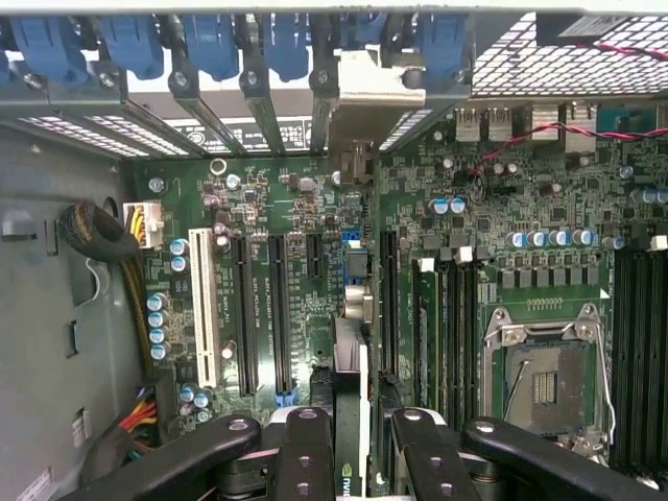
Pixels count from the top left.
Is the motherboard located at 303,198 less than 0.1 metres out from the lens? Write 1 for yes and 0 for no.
0
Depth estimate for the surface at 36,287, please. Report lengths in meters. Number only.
0.150
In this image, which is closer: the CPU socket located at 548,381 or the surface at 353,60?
surface at 353,60
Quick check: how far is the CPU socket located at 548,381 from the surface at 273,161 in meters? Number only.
0.209
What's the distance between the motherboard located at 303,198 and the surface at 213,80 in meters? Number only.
0.118
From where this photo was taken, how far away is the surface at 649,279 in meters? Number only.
0.244
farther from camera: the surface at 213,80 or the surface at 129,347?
surface at 129,347
